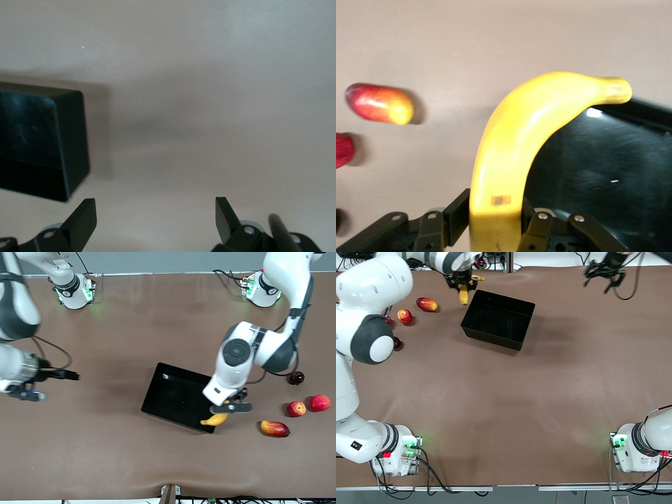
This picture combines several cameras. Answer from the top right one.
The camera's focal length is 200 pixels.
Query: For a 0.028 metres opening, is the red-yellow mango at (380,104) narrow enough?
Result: No
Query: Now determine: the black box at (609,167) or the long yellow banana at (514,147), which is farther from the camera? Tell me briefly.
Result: Looks like the black box.
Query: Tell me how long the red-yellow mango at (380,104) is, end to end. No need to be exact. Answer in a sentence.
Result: It's about 0.11 metres long.
